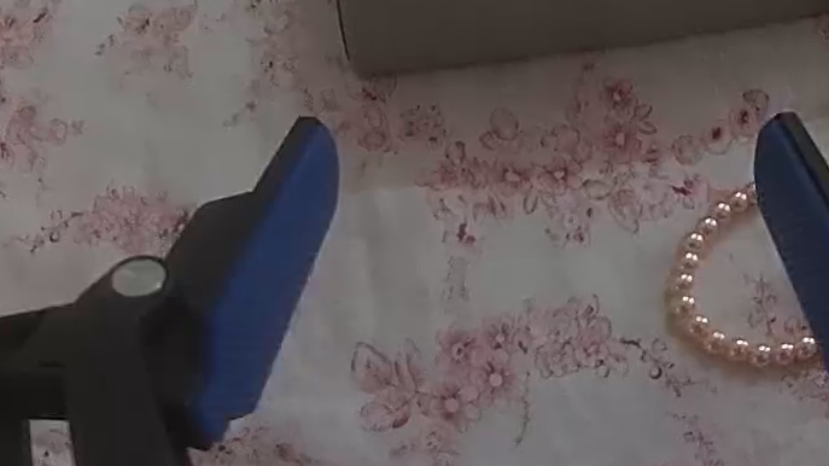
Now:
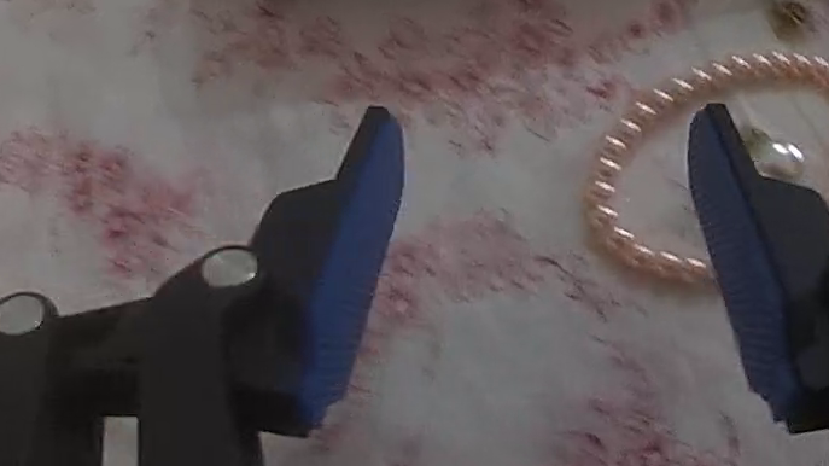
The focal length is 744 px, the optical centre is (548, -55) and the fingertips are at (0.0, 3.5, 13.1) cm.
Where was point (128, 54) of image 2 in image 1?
[228, 124]
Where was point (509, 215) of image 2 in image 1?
[598, 301]
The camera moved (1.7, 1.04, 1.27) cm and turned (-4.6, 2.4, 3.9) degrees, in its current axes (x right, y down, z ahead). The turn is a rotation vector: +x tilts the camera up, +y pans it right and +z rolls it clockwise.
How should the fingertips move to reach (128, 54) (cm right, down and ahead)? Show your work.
Same point in image 1: (228, 124)
Lens distortion: too large to triangulate
Depth by eye ≈ 15.8 cm
Right of the camera ≈ -10.2 cm
Down from the camera ≈ 2.7 cm
From the fingertips = (right, down, depth) - fingertips = (-10.2, 2.7, 15.8) - (0.0, 3.5, 13.1) = (-10.2, -0.8, 2.7) cm
Would closing now pinch that exact spot? no
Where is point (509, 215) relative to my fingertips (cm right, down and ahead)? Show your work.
Same point in image 1: (598, 301)
Lens distortion: too large to triangulate
Depth by eye ≈ 14.3 cm
Right of the camera ≈ -0.8 cm
Down from the camera ≈ 5.5 cm
From the fingertips = (right, down, depth) - fingertips = (-0.8, 5.5, 14.3) - (0.0, 3.5, 13.1) = (-0.8, 2.0, 1.2) cm
Would closing now pinch that exact spot? no
